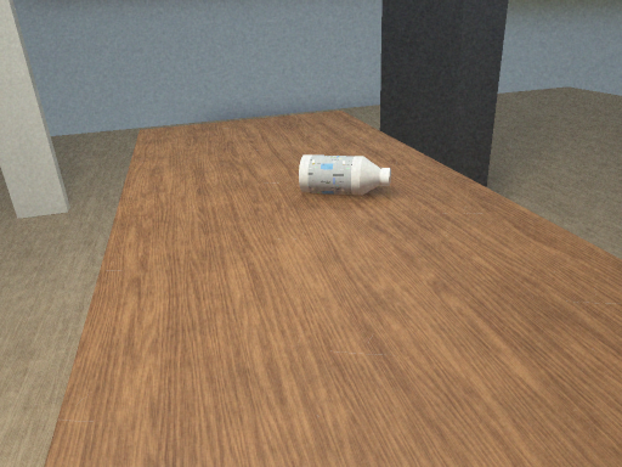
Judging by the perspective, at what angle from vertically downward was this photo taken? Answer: ~65 deg.
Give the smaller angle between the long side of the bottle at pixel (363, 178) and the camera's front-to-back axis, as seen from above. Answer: ~74 deg.
